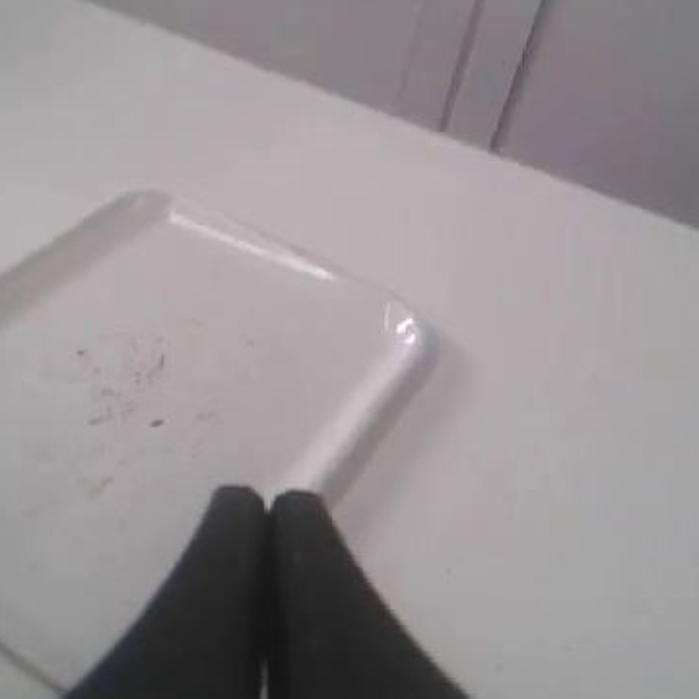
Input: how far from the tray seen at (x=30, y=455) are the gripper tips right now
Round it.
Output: 30 cm
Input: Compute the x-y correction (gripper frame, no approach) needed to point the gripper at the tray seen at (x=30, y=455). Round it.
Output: left 10 cm, down 13 cm
